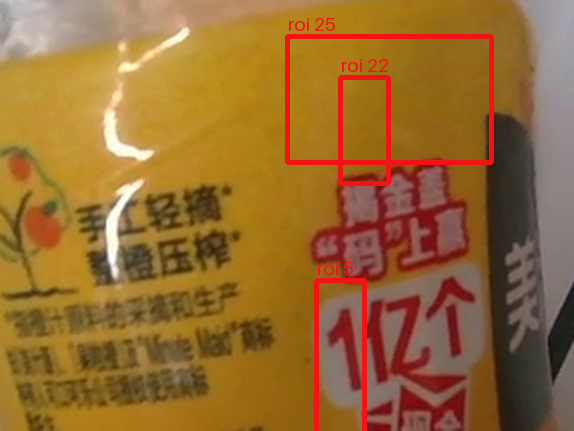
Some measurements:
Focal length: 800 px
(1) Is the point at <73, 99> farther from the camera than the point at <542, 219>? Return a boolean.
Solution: False
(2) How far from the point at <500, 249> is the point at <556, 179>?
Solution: About 0.057 m.
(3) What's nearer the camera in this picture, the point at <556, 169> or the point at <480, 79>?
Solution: The point at <480, 79>.
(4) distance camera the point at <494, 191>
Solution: About 0.062 m.
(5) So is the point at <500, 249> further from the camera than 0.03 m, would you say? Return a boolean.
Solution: True
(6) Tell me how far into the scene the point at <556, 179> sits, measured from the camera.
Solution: About 0.115 m.
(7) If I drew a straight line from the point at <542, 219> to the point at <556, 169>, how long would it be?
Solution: About 0.008 m.
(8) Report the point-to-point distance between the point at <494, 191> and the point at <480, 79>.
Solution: About 0.009 m.
